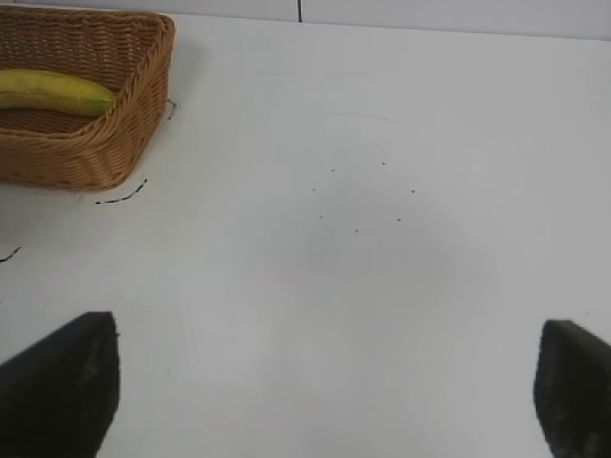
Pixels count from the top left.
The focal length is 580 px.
- Tell me whether the basket at (87, 155) is closer to the camera than the banana at (35, 90). True or false?
= True
- Distance of point (551, 281) from the lens, in m?
= 0.437
- Give the depth of point (318, 114) relative to the camera. Report lengths in m.
= 0.588
- which one closer to camera, point (349, 440) or point (111, 19)?
= point (349, 440)
